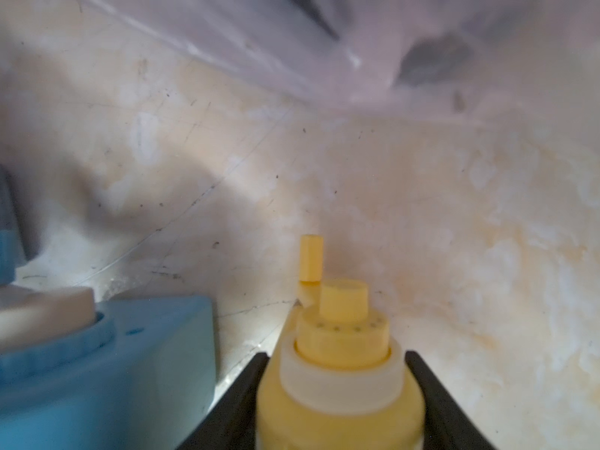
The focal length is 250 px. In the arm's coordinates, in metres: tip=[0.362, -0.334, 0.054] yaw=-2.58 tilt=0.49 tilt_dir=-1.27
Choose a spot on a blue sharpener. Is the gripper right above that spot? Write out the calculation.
Blue sharpener: pixel (86, 370)
Where the gripper would land: (333, 365)
Error right in the picture ≈ -0.066 m
Error up in the picture ≈ 0.017 m
Picture right, in the arm's axes = (cos(yaw), sin(yaw)) = (cos(-2.58), sin(-2.58)) = (-0.846, -0.533)
Picture up, in the arm's axes = (-sin(yaw), cos(yaw)) = (0.533, -0.846)
Move = error right × picture right + error up × picture up = -0.066 × (-0.846, -0.533) + 0.017 × (0.533, -0.846) = (0.065, 0.021) m
Goal = tip + move = (0.362, -0.334) + (0.065, 0.021) = (0.427, -0.313) m
Distance to move = √(0.065² + 0.021²) = 0.068 m
Lined up (within 0.02 m)? 0.068 ≥ 0.02, so no
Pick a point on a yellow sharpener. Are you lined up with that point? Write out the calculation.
Yellow sharpener: pixel (339, 389)
Where the gripper would land: (333, 365)
Error right in the picture ≈ -0.003 m
Error up in the picture ≈ 0.011 m (measured parallel to the ground, though from here the point appears below the landing spot)
Picture right, in the arm's axes = (cos(yaw), sin(yaw)) = (cos(-2.58), sin(-2.58)) = (-0.846, -0.533)
Picture up, in the arm's axes = (-sin(yaw), cos(yaw)) = (0.533, -0.846)
Move = error right × picture right + error up × picture up = -0.003 × (-0.846, -0.533) + 0.011 × (0.533, -0.846) = (0.008, -0.008) m
Goal = tip + move = (0.362, -0.334) + (0.008, -0.008) = (0.370, -0.342) m
Distance to move = √(0.008² + (-0.008)²) = 0.011 m
Lined up (within 0.02 m)? 0.011 < 0.02, so yes
